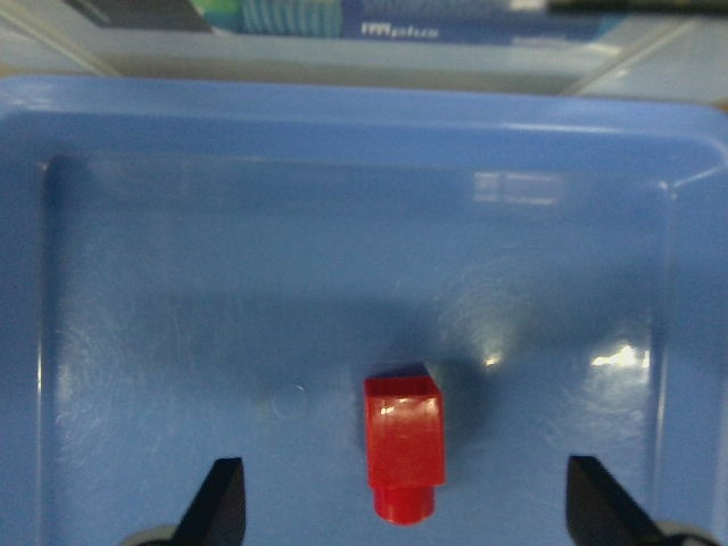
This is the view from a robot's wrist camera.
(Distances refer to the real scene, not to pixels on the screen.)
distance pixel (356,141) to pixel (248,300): 0.085 m
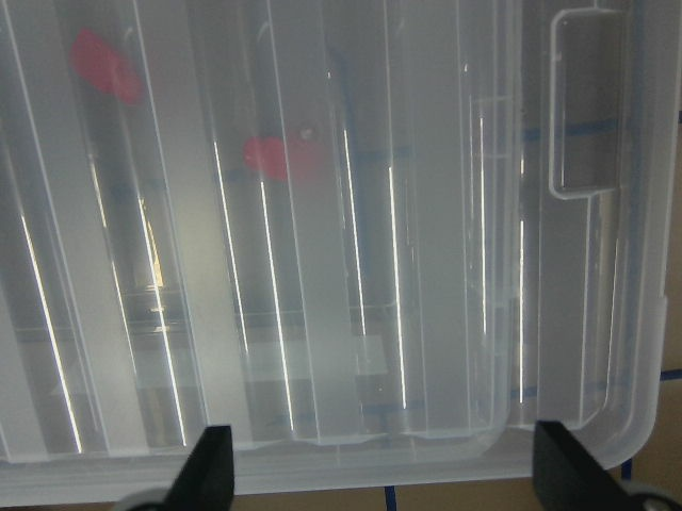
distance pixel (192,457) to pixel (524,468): 0.288 m
